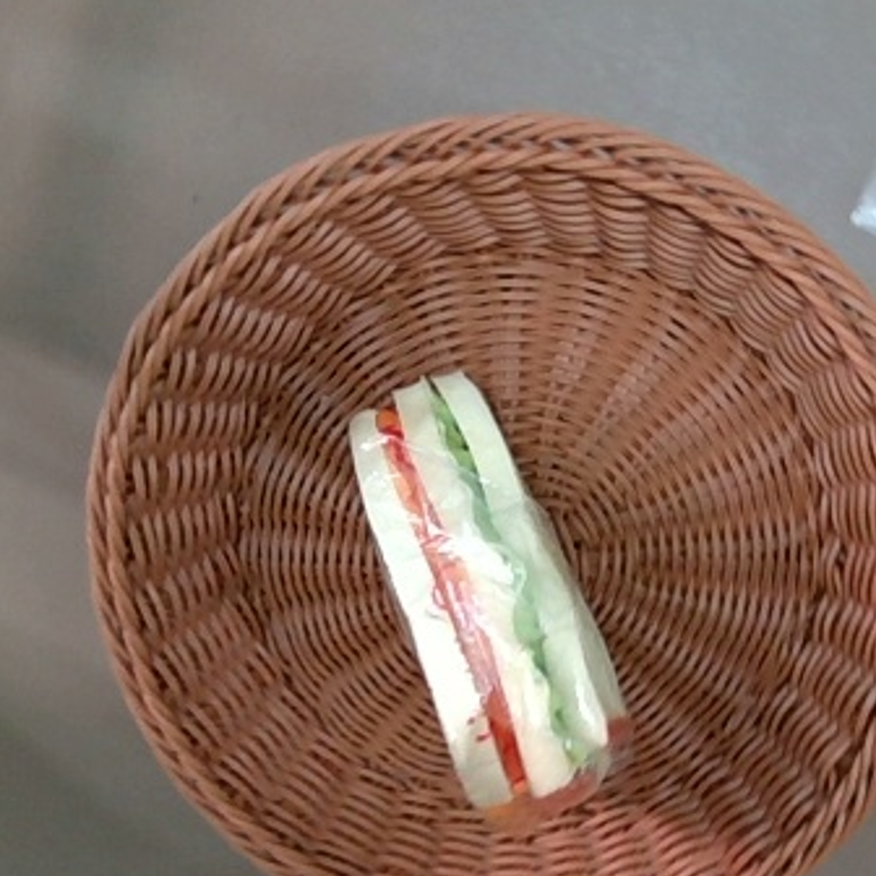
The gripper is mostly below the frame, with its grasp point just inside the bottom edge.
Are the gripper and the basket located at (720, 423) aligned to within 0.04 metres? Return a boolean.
False

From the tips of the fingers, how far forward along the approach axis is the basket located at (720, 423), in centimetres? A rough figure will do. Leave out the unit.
21

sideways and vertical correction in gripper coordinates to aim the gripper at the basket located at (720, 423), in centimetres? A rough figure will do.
6 to the right, 6 up

